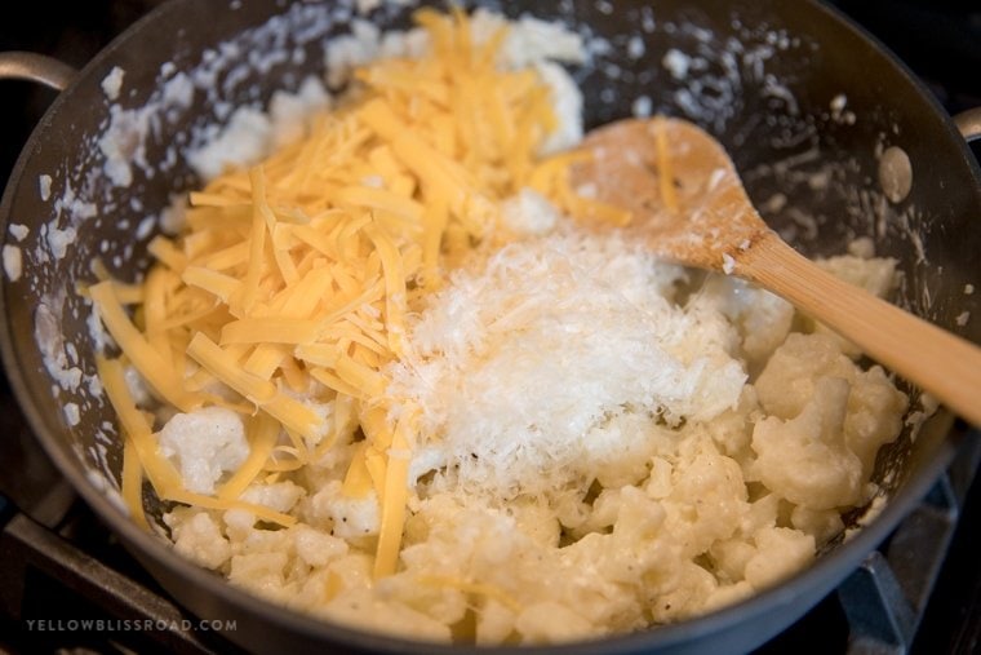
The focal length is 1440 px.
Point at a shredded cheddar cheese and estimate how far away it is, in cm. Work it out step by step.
Location: (332, 269)
Opposite edges: (131, 509), (502, 32)
Apparent size = √((502 - 131)² + (509 - 32)²) = 604 px
True size ≈ 17.1 cm
Depth = focal length · true size / apparent size = 1440 · 17.1 / 604 = 40.8 cm
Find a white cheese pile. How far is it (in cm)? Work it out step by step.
Location: (559, 363)
Opposite edges: (394, 394), (724, 319)
Apparent size = √((724 - 394)² + (394 - 319)²) = 338 px
True size ≈ 9.1 cm
Depth = focal length · true size / apparent size = 1440 · 9.1 / 338 = 38.8 cm
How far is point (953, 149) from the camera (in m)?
0.379
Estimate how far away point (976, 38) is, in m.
0.483
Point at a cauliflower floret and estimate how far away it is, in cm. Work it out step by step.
Location: (862, 394)
Opposite edges: (772, 357), (899, 430)
Apparent size = √((899 - 772)² + (430 - 357)²) = 146 px
True size ≈ 3.9 cm
Depth = focal length · true size / apparent size = 1440 · 3.9 / 146 = 38.5 cm
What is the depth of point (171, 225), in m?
0.449
